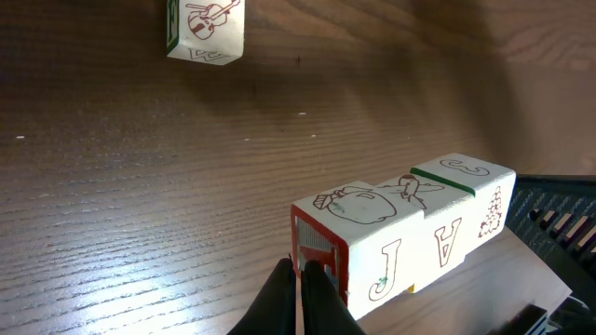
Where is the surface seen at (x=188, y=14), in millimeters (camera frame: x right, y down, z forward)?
(-48, -67, 130)

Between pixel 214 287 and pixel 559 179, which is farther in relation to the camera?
pixel 214 287

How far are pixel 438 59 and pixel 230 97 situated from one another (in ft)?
0.691

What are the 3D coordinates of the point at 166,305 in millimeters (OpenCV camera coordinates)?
(-75, 77, 168)

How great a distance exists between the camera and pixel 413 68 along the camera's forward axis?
26.4cm

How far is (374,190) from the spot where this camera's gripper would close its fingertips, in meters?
0.039

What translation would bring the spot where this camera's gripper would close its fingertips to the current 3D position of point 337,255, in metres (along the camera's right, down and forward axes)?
(0.011, -0.010, -0.012)

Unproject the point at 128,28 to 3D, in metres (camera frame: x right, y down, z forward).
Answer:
(-0.082, -0.067, 0.143)

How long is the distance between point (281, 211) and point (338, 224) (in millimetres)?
121

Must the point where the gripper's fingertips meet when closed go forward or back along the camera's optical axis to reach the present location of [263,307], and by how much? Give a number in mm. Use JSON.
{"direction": "back", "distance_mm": 31}

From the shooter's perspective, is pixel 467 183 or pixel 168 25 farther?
pixel 168 25

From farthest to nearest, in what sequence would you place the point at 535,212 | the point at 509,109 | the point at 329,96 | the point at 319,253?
the point at 509,109
the point at 329,96
the point at 535,212
the point at 319,253

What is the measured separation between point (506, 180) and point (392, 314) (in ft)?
0.718

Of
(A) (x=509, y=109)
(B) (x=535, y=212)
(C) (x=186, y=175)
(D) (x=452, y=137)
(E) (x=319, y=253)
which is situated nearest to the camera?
(E) (x=319, y=253)

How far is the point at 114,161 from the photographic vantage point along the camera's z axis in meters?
0.146

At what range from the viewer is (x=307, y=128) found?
8.19 inches

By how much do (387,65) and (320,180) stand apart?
4.38 inches

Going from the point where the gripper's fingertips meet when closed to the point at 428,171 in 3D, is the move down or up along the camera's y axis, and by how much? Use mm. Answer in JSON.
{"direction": "up", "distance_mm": 32}

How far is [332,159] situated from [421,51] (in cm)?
13.6

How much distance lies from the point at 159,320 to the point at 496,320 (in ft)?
1.531

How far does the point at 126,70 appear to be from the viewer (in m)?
0.145

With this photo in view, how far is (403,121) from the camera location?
26.4cm

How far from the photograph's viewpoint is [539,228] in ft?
0.443

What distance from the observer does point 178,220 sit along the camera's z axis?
0.166 meters

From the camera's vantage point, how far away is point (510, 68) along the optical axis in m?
0.369

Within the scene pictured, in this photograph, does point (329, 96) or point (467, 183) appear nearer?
point (467, 183)

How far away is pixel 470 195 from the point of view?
107 millimetres
